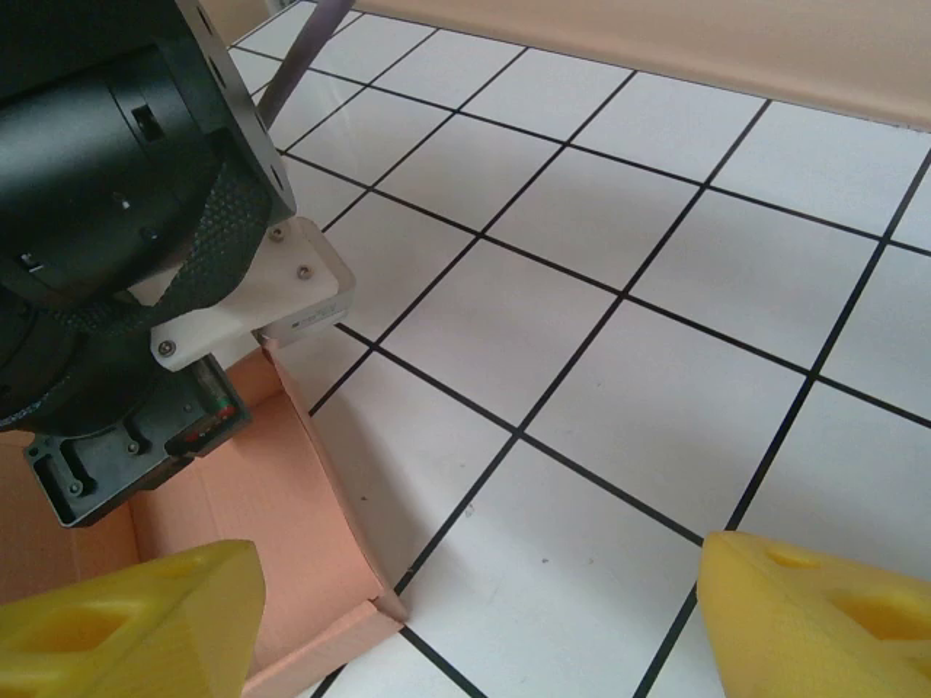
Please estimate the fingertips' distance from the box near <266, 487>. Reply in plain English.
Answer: Looks like 21.9 cm.
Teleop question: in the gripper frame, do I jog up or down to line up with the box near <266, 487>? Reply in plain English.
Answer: Go down.
